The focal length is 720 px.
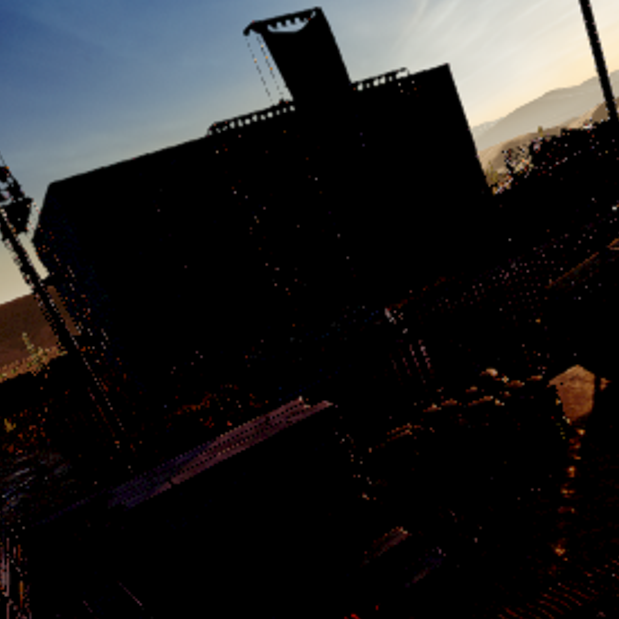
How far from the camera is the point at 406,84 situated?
4591 cm

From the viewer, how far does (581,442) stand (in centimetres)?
1439

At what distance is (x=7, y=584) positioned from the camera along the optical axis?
21.3 metres

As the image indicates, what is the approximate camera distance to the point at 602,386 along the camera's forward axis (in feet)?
55.7

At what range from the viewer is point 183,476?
13.1 metres
